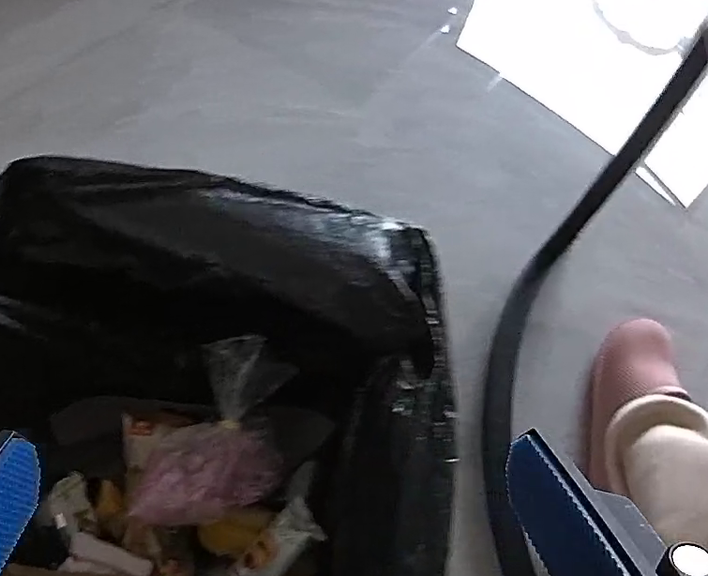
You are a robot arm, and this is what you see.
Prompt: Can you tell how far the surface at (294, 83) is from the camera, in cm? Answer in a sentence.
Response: Seen from the camera, the surface at (294, 83) lies at a depth of 77.3 centimeters.

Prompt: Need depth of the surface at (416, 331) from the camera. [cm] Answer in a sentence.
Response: The z-distance from the camera to the surface at (416, 331) is 34.3 centimeters.

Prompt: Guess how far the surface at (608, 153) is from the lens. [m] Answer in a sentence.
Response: The range from the camera to the surface at (608, 153) is 0.861 meters.

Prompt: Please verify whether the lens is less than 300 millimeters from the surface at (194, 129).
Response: No

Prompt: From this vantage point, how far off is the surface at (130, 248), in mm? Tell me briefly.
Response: The surface at (130, 248) is at a depth of 351 millimeters.

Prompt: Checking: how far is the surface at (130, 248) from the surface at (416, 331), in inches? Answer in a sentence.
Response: In the real scene, the surface at (130, 248) and the surface at (416, 331) are separated by 7.4 inches, point to point.

